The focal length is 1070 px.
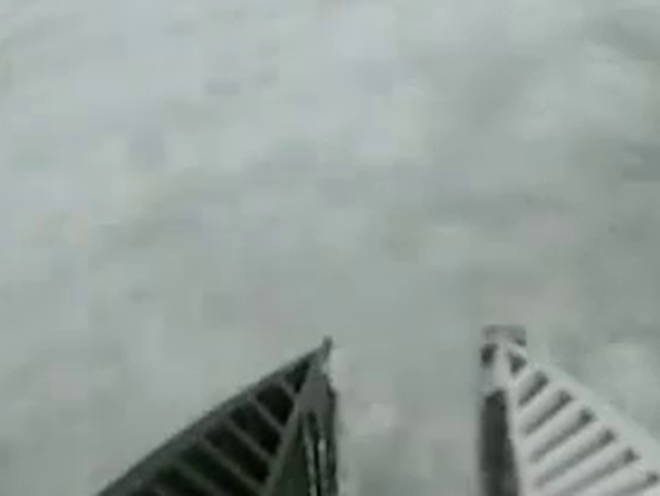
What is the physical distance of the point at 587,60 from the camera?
0.740 ft

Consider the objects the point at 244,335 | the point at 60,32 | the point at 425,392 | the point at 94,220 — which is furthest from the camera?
the point at 60,32

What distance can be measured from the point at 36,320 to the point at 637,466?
0.608 feet

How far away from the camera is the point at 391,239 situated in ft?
0.743

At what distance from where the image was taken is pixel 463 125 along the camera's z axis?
231 mm

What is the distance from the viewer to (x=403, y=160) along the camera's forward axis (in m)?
0.234

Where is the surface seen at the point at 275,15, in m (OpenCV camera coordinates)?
(-0.014, -0.058, 0.267)

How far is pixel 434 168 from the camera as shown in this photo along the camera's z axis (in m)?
0.229

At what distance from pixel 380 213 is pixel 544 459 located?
13.2 cm

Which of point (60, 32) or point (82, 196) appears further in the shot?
point (60, 32)

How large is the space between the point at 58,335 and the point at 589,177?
0.125 metres

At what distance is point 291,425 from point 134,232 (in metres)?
0.147

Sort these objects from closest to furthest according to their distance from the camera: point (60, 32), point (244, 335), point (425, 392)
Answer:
point (425, 392), point (244, 335), point (60, 32)

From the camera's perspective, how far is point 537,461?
0.101m

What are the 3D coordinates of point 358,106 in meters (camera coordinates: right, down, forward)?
(0.007, -0.032, 0.245)

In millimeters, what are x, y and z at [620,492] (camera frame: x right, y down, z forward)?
(26, 22, 96)

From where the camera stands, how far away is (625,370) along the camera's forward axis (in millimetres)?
195

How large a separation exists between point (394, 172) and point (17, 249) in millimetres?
98

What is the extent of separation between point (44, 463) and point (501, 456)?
0.153 m

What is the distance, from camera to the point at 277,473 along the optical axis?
0.108m

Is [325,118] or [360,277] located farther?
[325,118]

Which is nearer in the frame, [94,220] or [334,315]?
[334,315]

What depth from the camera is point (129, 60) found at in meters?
0.281
